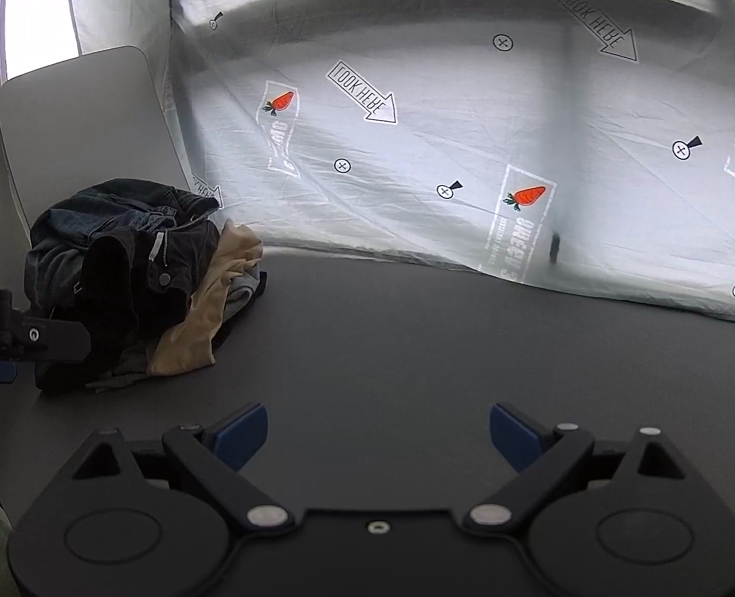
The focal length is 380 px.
[request] Which has the larger depth value, the surface at (138, 167) or the surface at (641, 339)?
[reply] the surface at (138, 167)
[request] Can you tell how far the surface at (415, 265) is from the camera in cm?
[reply] 72.1 cm
[request] Can you tell me whether the surface at (466, 471) or the surface at (231, 93) is closer to the camera?
[reply] the surface at (466, 471)
[request] Estimate the real-world distance between the surface at (138, 167) and the surface at (415, 265). Measure in cm.
[reply] 63.3 cm
[request] Please verify whether the lens is less than 100 cm from the surface at (200, 79).
[reply] yes
[request] How far is the surface at (213, 17) from where the picture was taken in cm?
[reply] 60.9 cm
[request] I want to know how far the surface at (641, 339) is from the surface at (200, 79). Measure in cm.
[reply] 99.7 cm
